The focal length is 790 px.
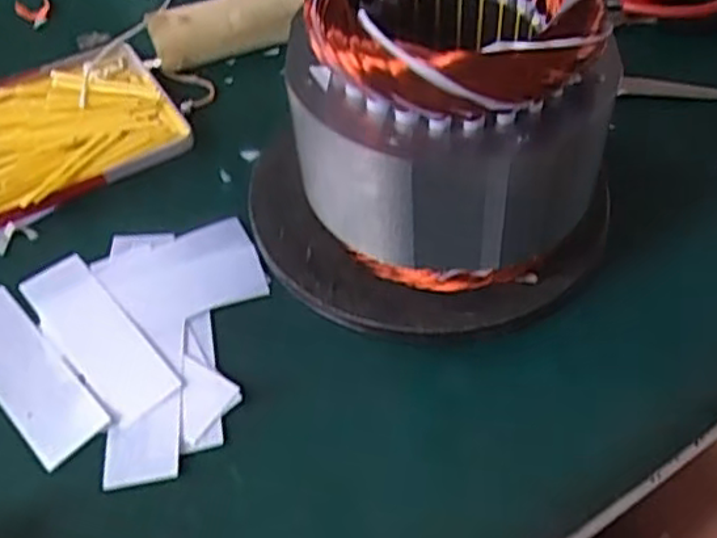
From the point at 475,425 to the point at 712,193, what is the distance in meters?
0.208

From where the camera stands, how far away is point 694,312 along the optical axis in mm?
404

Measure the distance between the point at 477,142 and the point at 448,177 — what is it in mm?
20

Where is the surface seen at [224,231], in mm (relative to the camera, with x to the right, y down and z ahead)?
(-72, -21, 442)

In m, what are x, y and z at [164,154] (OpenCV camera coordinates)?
(-0.113, -0.068, 0.477)

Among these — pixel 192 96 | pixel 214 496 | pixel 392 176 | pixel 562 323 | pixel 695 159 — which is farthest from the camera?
pixel 192 96

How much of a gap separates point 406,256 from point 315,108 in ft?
0.251

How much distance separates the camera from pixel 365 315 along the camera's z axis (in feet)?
1.288

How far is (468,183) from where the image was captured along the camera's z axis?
33.3 cm

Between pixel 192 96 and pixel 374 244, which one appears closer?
pixel 374 244

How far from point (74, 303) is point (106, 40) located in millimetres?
223

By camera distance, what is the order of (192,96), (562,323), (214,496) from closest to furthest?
(214,496) → (562,323) → (192,96)

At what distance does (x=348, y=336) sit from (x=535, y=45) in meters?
0.168

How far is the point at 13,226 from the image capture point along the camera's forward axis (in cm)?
44.7

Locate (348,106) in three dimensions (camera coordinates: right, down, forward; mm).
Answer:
(-4, -69, 337)

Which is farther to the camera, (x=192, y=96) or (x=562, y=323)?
(x=192, y=96)

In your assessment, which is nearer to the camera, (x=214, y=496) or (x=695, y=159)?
(x=214, y=496)

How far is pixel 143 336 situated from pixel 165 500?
8.5 cm

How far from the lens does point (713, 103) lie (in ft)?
1.629

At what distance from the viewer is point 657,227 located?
1.413ft

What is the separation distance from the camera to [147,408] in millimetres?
376

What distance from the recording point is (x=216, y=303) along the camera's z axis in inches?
16.27

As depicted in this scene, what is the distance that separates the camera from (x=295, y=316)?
1.313 feet
